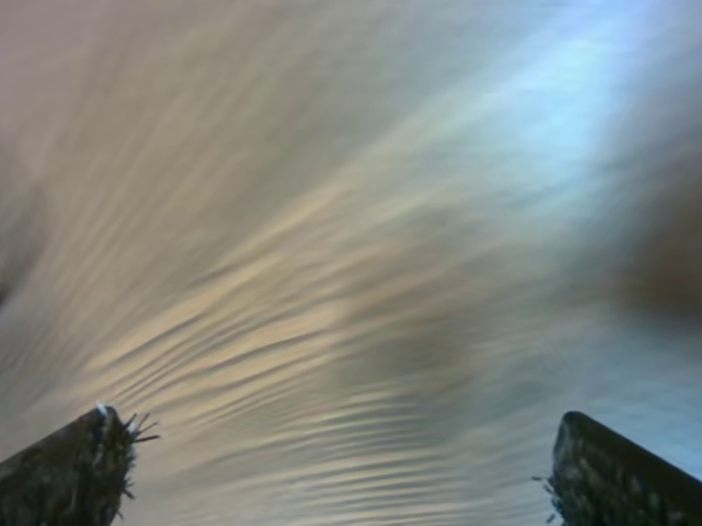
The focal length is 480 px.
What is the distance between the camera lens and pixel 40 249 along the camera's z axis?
0.840 feet

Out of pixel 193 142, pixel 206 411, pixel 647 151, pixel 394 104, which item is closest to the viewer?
pixel 647 151

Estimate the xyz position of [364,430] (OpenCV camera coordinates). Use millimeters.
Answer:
(5, 60, 170)

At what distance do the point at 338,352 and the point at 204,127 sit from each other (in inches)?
3.79

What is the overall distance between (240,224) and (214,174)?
0.022 metres

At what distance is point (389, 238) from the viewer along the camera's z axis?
14.7cm

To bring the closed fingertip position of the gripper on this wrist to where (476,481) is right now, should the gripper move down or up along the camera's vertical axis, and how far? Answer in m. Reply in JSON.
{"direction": "down", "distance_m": 0.035}

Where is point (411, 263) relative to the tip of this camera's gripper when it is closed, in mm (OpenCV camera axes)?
(19, -34, 50)

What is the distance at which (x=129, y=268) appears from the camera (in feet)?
0.718

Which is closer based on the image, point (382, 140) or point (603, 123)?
point (603, 123)

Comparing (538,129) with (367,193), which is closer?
(538,129)

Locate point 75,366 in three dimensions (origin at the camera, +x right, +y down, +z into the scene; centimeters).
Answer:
(-15.5, 5.8, 26.5)

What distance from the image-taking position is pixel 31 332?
0.284m

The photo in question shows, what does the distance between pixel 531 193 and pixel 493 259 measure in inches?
0.81

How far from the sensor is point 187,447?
0.227 m

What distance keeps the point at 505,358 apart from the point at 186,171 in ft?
0.442

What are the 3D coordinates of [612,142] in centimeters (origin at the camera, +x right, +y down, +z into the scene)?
(6.2, -2.8, 11.2)

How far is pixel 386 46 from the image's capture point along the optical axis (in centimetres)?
13.4

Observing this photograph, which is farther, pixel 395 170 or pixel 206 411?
pixel 206 411

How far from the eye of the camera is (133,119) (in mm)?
194

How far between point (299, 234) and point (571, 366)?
0.093m

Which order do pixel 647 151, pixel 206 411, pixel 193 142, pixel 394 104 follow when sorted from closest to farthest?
1. pixel 647 151
2. pixel 394 104
3. pixel 193 142
4. pixel 206 411

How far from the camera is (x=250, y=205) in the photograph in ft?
0.566

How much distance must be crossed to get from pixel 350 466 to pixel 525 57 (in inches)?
5.79

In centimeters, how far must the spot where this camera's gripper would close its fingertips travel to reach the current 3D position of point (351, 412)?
7.8

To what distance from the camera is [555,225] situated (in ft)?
0.401

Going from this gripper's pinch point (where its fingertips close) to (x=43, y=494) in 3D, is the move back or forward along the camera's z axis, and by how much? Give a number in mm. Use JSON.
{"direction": "back", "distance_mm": 28}
